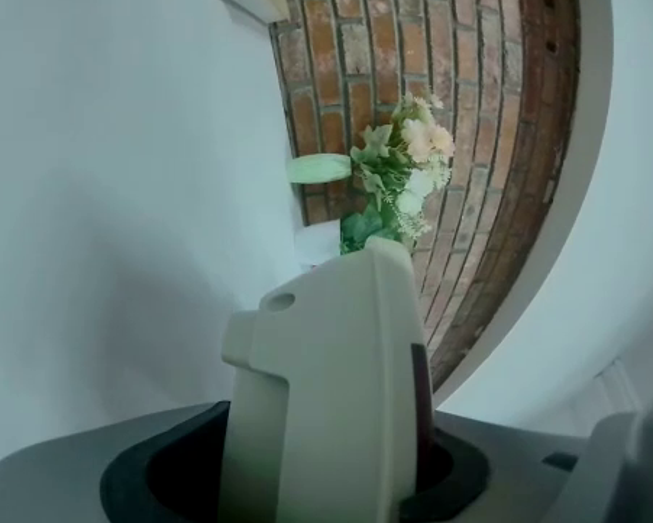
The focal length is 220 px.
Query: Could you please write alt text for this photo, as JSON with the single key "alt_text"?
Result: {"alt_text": "A wrist camera view of a pale gripper part in front of white and peach flowers with green leaves, beside a brick surface and white walls."}
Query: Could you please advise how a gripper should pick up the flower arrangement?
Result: Please grip it gently by its vase or base rather than by the blooms, so the petals and leaves aren't crushed.
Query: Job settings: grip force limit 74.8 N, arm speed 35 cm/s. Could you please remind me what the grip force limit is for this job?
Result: The grip force limit for this job is 74.8 N.
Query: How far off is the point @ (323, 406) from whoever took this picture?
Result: 7.2 centimetres
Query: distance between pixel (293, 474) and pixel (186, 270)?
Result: 13.9 centimetres
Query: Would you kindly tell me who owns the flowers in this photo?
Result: Sorry, the photo can't show that.
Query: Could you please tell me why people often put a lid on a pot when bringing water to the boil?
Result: A lid keeps heat and steam in, so the water boils sooner and uses less energy.
